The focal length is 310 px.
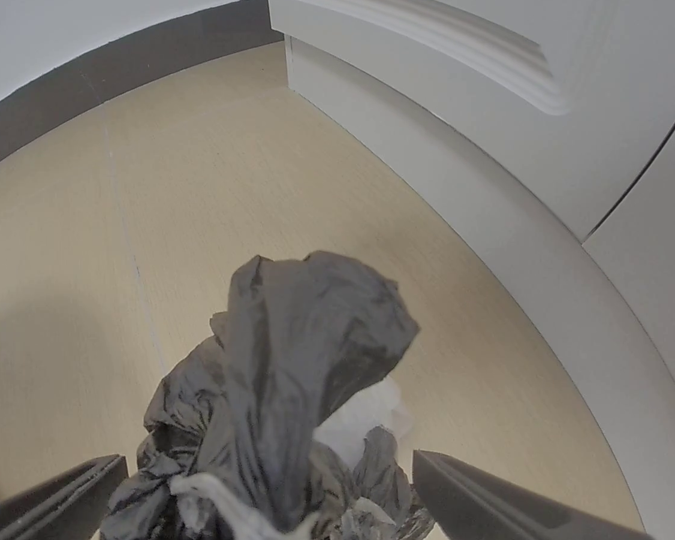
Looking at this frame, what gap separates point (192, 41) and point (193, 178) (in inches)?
13.80

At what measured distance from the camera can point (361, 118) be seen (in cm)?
31.4

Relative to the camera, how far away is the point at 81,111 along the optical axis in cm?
39.2

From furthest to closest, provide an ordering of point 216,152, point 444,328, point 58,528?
1. point 216,152
2. point 444,328
3. point 58,528

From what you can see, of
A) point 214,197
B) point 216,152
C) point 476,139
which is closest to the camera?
point 476,139

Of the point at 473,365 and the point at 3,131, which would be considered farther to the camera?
the point at 3,131

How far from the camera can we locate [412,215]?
0.931 ft

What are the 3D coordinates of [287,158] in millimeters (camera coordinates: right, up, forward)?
(-49, 118, 318)

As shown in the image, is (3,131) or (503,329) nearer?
(503,329)

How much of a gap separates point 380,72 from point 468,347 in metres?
0.22

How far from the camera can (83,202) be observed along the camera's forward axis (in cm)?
27.0

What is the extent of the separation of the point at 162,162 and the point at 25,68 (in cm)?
33.6

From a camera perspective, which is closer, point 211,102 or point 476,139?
point 476,139

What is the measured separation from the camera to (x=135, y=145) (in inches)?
12.98

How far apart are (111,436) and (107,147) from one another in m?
0.37

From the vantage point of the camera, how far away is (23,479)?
11.8 cm

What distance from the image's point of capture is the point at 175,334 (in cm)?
20.0

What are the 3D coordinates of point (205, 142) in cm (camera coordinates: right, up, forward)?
(-14.8, 15.4, 33.2)

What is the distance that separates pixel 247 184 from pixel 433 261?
18.3 cm

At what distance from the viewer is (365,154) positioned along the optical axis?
33.0 cm

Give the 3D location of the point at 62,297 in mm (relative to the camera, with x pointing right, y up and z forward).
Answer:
(-240, -19, 204)

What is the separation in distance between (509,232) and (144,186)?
33.9 cm

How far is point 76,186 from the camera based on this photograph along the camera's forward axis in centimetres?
28.6
